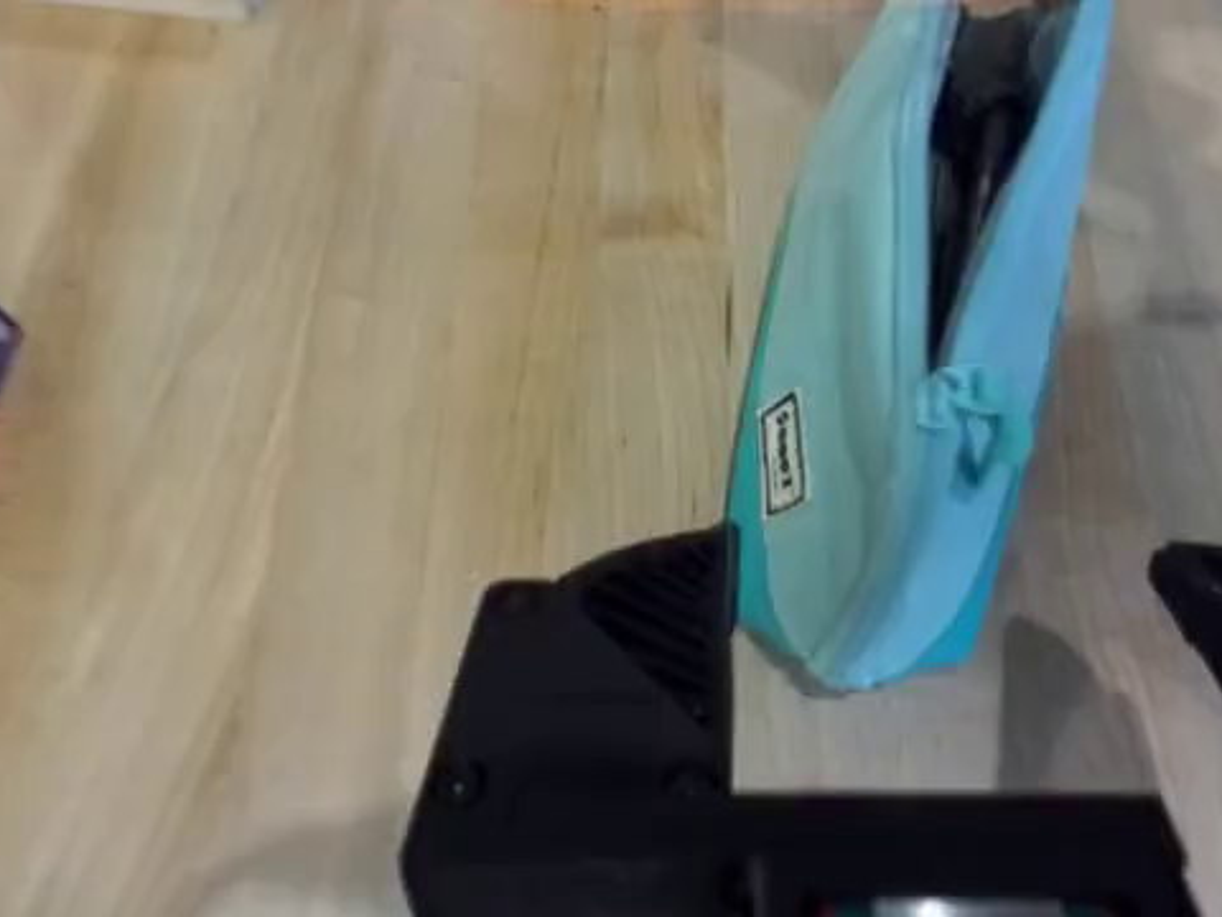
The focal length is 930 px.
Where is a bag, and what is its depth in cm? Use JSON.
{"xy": [915, 291], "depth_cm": 21.7}
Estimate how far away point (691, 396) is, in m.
0.308
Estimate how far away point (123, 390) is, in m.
0.294
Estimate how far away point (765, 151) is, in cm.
35.2
